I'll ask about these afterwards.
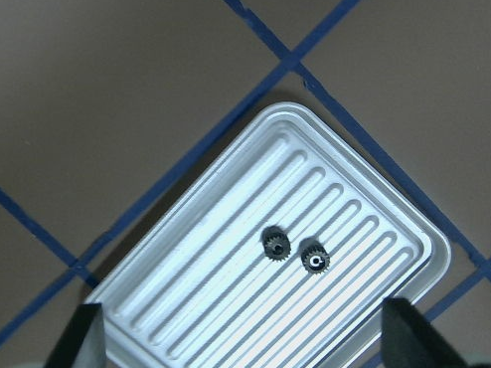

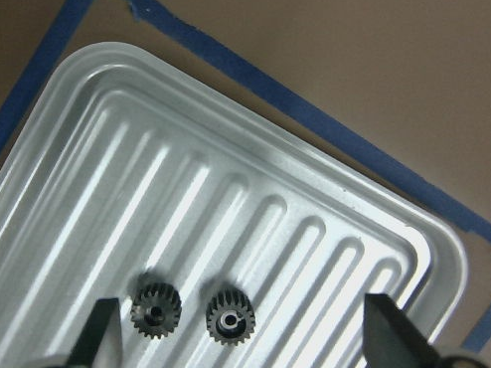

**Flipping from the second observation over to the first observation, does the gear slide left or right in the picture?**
right

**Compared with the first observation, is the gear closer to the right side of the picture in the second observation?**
no

